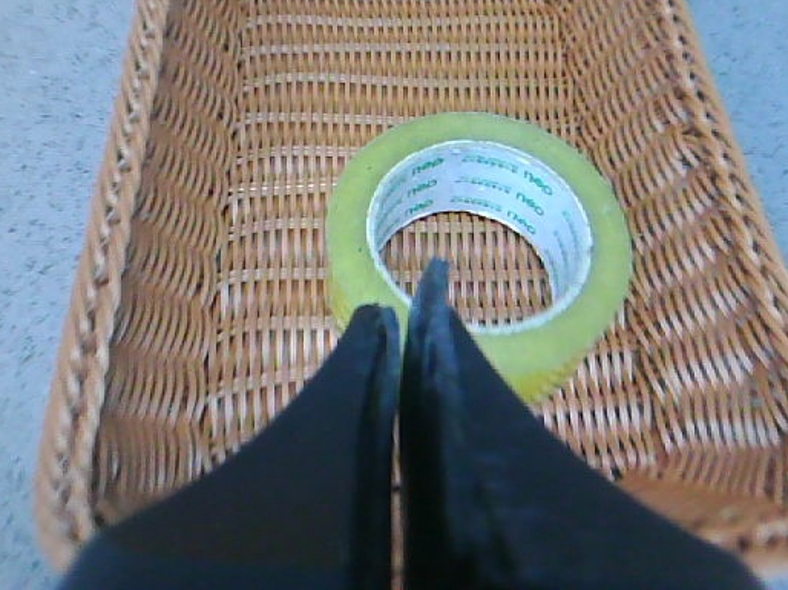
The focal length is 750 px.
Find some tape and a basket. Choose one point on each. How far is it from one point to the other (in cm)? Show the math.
Tape: at (597, 299), depth ≈ 25.5 cm
Basket: at (154, 239), depth ≈ 27.5 cm
Offset across the image ≈ 15.8 cm
Depth offset = 27.5 - 25.5 = 2.0 cm
Distance = sqrt(offset across the image^2 + depth offset^2) = sqrt(15.8^2 + 2.0^2) = 15.9 cm
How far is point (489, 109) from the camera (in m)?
0.368
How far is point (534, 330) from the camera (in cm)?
24.8
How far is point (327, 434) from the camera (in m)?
0.078
